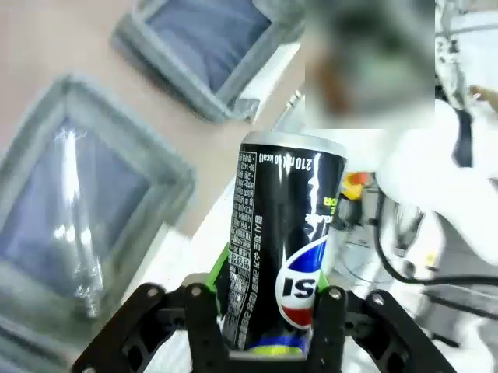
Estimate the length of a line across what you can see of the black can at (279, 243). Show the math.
Physical span ≈ 4.0 cm
Edges: (230, 237), (324, 250)
Span in pixels = √((324 − 230)² + (250 − 237)²) = 95 px
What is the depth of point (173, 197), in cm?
38.5
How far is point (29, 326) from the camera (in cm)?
23.6
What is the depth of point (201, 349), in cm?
7.8
